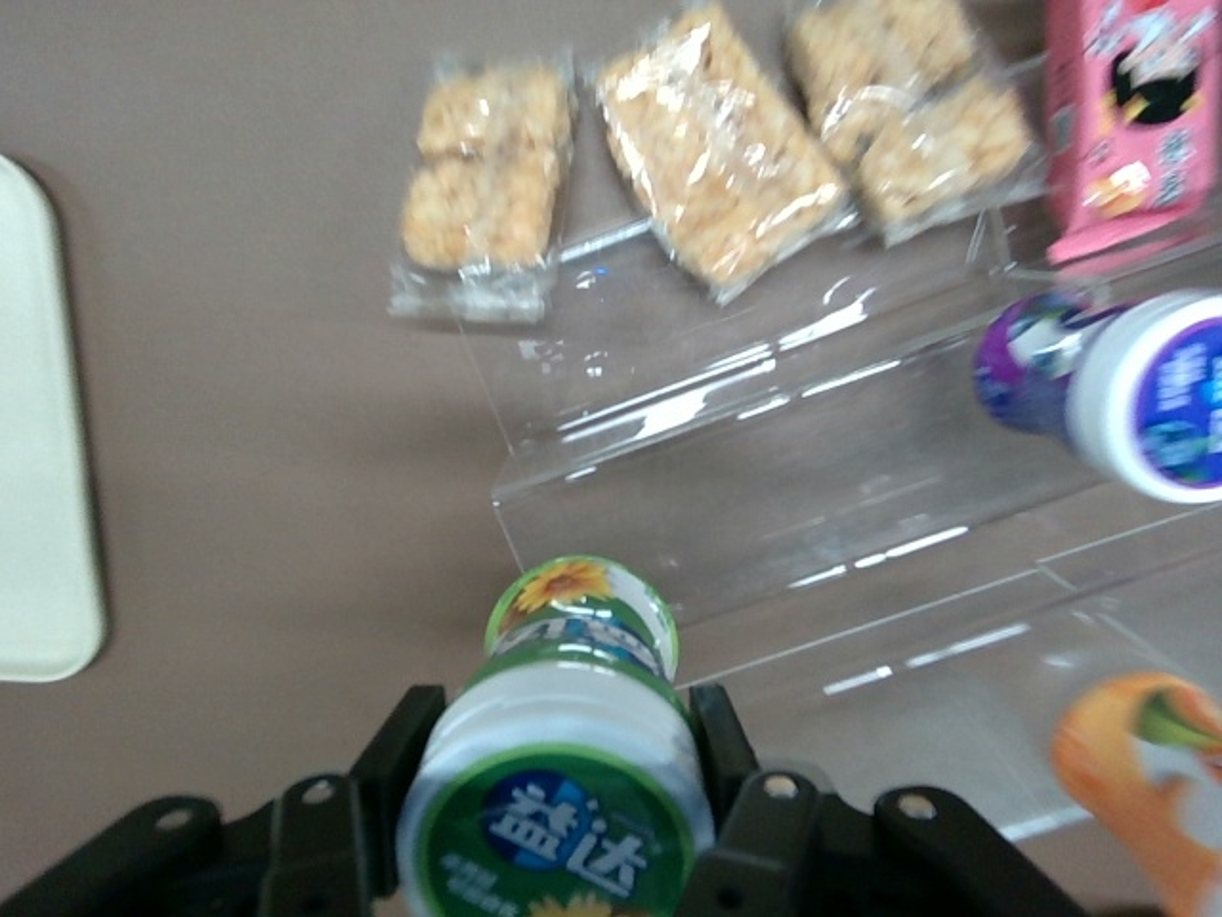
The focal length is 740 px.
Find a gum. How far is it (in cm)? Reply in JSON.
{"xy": [558, 812], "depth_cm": 11.4}
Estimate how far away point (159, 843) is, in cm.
9.4
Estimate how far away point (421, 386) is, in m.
0.359
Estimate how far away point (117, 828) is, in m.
0.099
